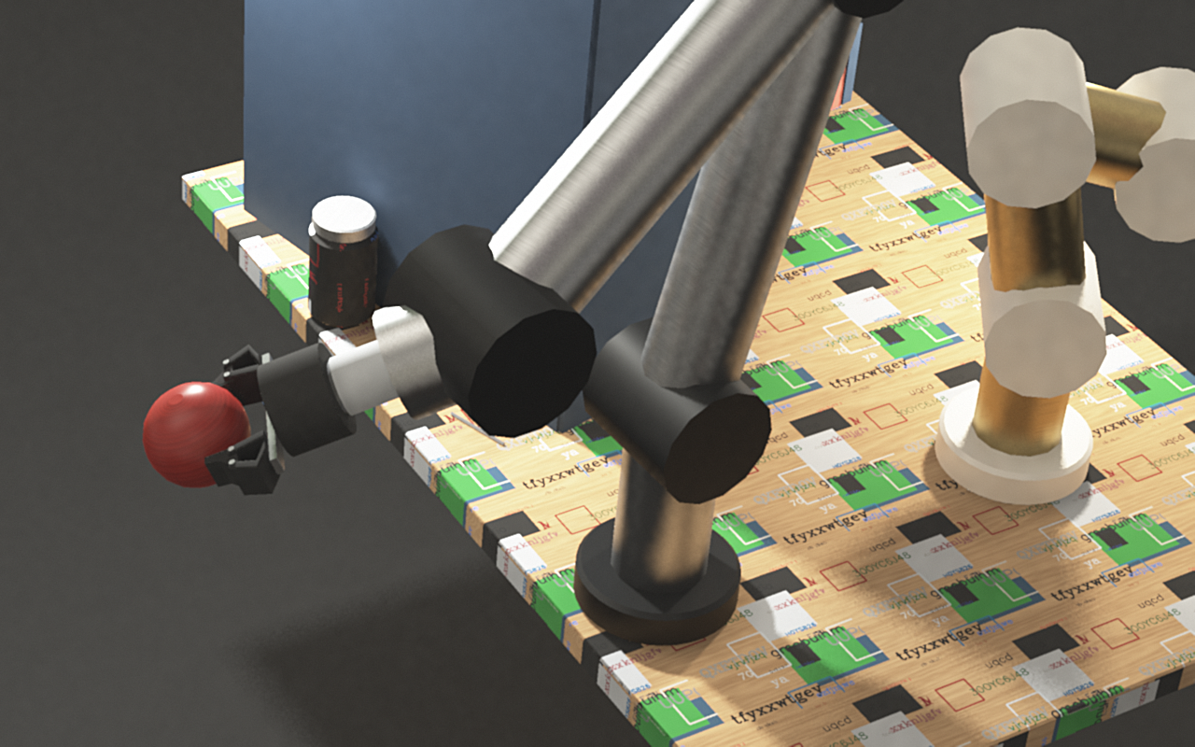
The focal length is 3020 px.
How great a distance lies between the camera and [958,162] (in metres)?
4.33

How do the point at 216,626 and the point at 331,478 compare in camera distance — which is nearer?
the point at 216,626

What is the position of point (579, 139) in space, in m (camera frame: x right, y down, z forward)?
(-0.013, -0.164, 2.118)

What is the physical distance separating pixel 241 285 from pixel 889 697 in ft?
5.63

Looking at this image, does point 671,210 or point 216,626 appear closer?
point 671,210

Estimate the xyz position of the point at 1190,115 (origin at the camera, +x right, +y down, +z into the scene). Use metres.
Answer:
(0.495, -0.215, 2.518)

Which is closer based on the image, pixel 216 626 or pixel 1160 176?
pixel 1160 176

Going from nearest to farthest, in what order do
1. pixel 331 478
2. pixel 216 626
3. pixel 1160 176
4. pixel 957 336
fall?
pixel 1160 176 → pixel 957 336 → pixel 216 626 → pixel 331 478

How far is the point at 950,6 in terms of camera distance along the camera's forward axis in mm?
4688

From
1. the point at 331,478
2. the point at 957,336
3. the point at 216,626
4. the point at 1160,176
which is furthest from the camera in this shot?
the point at 331,478

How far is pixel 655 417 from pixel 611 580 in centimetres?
18.9

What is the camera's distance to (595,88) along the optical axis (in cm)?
246.4

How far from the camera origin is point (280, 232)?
9.466 ft

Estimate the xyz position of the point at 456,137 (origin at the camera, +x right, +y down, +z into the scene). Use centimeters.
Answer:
(-12.3, -20.5, 262.0)

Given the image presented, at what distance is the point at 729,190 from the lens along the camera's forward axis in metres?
2.27

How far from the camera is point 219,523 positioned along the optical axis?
3.57 metres

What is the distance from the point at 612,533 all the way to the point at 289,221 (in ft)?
1.77

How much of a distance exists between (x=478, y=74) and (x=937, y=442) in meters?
0.53

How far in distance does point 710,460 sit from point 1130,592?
43.0 centimetres

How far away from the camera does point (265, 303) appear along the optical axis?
392.9 cm

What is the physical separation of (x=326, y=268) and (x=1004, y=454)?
24.82 inches

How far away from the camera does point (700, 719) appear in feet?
7.87

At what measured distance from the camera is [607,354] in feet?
7.85
